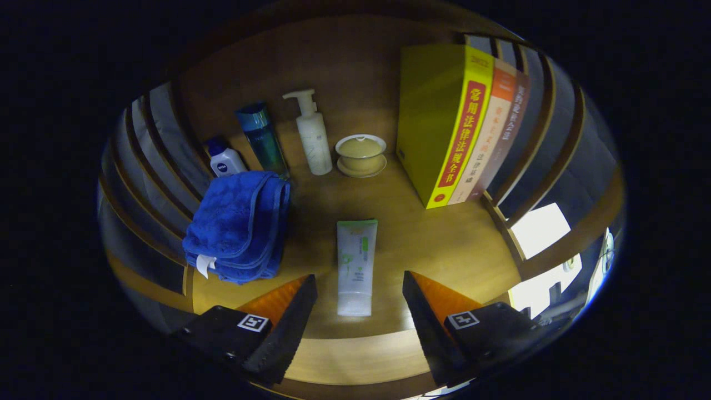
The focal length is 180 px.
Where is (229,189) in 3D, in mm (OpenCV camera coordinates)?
(-191, -30, 214)

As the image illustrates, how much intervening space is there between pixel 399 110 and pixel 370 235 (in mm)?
249

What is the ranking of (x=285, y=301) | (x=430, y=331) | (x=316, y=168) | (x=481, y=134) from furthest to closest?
(x=316, y=168)
(x=481, y=134)
(x=285, y=301)
(x=430, y=331)

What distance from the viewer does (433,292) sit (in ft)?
0.346

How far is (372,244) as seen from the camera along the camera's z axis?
207 mm

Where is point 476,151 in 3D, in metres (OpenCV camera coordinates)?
(0.140, -0.077, 0.178)

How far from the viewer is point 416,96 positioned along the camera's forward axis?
18.8 cm

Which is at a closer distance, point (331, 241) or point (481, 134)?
point (481, 134)

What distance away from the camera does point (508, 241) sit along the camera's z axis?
0.670 ft

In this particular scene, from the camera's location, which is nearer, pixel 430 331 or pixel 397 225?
pixel 430 331

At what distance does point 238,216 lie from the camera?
0.616 feet

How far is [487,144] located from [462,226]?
0.138 metres

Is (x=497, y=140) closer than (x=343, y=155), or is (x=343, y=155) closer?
(x=497, y=140)

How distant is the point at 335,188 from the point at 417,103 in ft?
0.653

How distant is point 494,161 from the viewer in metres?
0.196

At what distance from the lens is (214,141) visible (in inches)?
9.17

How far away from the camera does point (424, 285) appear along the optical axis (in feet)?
0.383

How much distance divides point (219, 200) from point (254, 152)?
12.8 centimetres

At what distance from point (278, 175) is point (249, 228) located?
97mm

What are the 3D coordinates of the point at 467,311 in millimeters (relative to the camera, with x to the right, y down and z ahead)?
(61, 69, 74)

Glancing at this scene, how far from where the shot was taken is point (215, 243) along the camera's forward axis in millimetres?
168

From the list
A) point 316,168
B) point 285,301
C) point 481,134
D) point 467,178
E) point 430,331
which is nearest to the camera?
point 430,331

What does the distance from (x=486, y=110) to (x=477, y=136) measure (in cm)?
3.9
